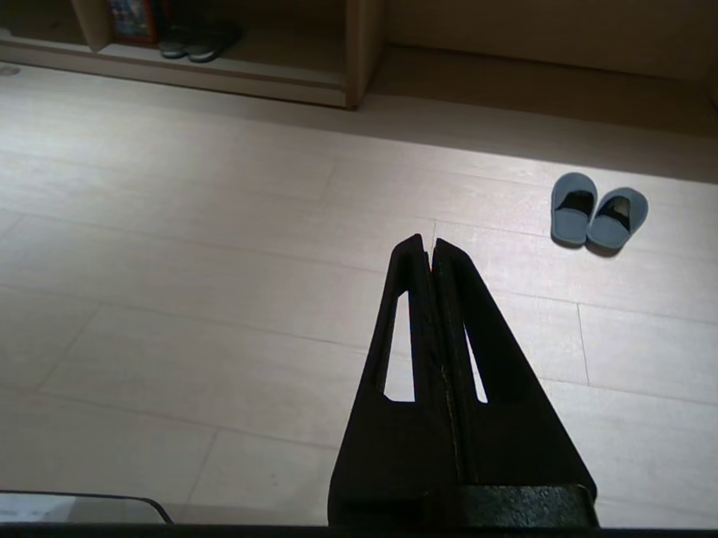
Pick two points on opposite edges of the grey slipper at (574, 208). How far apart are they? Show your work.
Actual size ≈ 9.6 cm
Edges: (552, 203), (592, 213)
Apparent size = √((592 − 552)² + (213 − 203)²) = 41 px
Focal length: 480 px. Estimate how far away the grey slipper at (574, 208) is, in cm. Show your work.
Distance from the camera = focal length × actual size ÷ apparent size = 480 × 9.6 ÷ 41 = 112.4 cm
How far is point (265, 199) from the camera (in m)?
1.143
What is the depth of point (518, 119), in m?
1.477
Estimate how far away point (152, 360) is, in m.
0.825
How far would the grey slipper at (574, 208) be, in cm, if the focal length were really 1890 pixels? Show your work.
Distance from the camera = focal length × actual size ÷ apparent size = 1890 × 9.6 ÷ 41 = 442.5 cm
